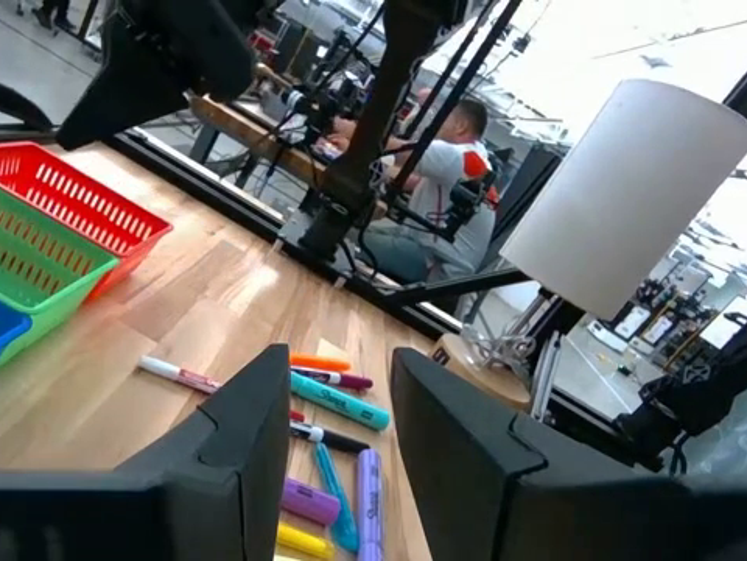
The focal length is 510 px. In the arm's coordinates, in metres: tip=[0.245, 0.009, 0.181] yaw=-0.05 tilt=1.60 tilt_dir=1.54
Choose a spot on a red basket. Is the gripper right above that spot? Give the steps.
Red basket: at (14, 164)
Spot straight below the gripper: below the picture
Offset right in the picture ≈ -0.239 m
Offset up in the picture ≈ 0.355 m
Picture right, in the arm's axes = (cos(yaw), sin(yaw)) = (cos(-0.05), sin(-0.05)) = (0.999, -0.050)
Picture up, in the arm's axes = (-sin(yaw), cos(yaw)) = (0.050, 0.999)
Move = offset right * picture right + offset up * picture up = -0.239 * (0.999, -0.050) + 0.355 * (0.050, 0.999) = (-0.221, 0.367) m
Target = tip + move = (0.245, 0.009) + (-0.221, 0.367) = (0.024, 0.376) m
Distance to move = sqrt((-0.221)^2 + 0.367^2) = 0.428 m
Lined up (within 0.02 m)? 0.428 >= 0.02, so no
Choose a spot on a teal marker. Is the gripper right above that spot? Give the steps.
Teal marker: at (312, 390)
Spot straight below the gripper: below the picture
Offset right in the picture ≈ 0.085 m
Offset up in the picture ≈ 0.298 m
Picture right, in the arm's axes = (cos(yaw), sin(yaw)) = (cos(-0.05), sin(-0.05)) = (0.999, -0.050)
Picture up, in the arm's axes = (-sin(yaw), cos(yaw)) = (0.050, 0.999)
Move = offset right * picture right + offset up * picture up = 0.085 * (0.999, -0.050) + 0.298 * (0.050, 0.999) = (0.100, 0.293) m
Target = tip + move = (0.245, 0.009) + (0.100, 0.293) = (0.345, 0.302) m
Distance to move = sqrt(0.100^2 + 0.293^2) = 0.310 m
Lined up (within 0.02 m)? 0.310 >= 0.02, so no
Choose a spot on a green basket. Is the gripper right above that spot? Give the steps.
Green basket: at (36, 265)
Spot straight below the gripper: below the picture
Offset right in the picture ≈ -0.155 m
Offset up in the picture ≈ 0.257 m
Picture right, in the arm's axes = (cos(yaw), sin(yaw)) = (cos(-0.05), sin(-0.05)) = (0.999, -0.050)
Picture up, in the arm's axes = (-sin(yaw), cos(yaw)) = (0.050, 0.999)
Move = offset right * picture right + offset up * picture up = -0.155 * (0.999, -0.050) + 0.257 * (0.050, 0.999) = (-0.142, 0.264) m
Target = tip + move = (0.245, 0.009) + (-0.142, 0.264) = (0.103, 0.273) m
Distance to move = sqrt((-0.142)^2 + 0.264^2) = 0.300 m
Lined up (within 0.02 m)? 0.300 >= 0.02, so no
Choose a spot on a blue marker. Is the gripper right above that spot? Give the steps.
Blue marker: at (343, 529)
Spot straight below the gripper: below the picture
Offset right in the picture ≈ 0.114 m
Offset up in the picture ≈ 0.164 m
Picture right, in the arm's axes = (cos(yaw), sin(yaw)) = (cos(-0.05), sin(-0.05)) = (0.999, -0.050)
Picture up, in the arm's axes = (-sin(yaw), cos(yaw)) = (0.050, 0.999)
Move = offset right * picture right + offset up * picture up = 0.114 * (0.999, -0.050) + 0.164 * (0.050, 0.999) = (0.122, 0.158) m
Target = tip + move = (0.245, 0.009) + (0.122, 0.158) = (0.367, 0.167) m
Distance to move = sqrt(0.122^2 + 0.158^2) = 0.200 m
Lined up (within 0.02 m)? 0.200 >= 0.02, so no
